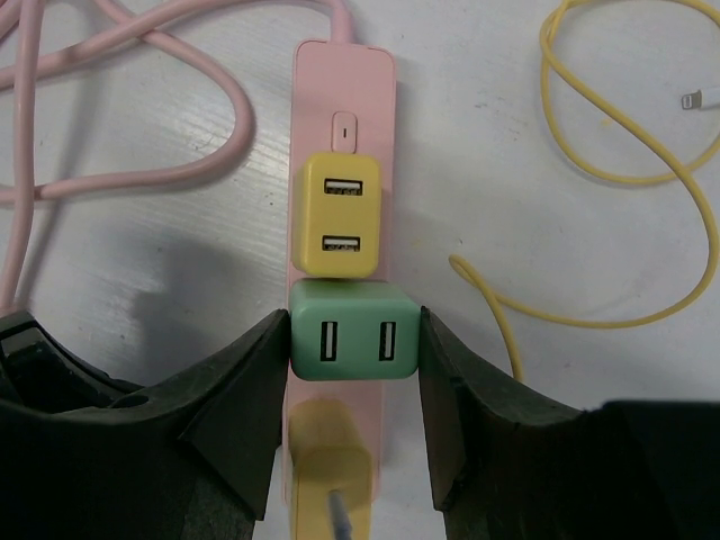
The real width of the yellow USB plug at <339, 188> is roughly 3 centimeters.
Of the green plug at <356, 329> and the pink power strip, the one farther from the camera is the pink power strip.
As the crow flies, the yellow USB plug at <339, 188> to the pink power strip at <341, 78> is 6 centimeters.
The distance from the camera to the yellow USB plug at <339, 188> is 14 centimeters.
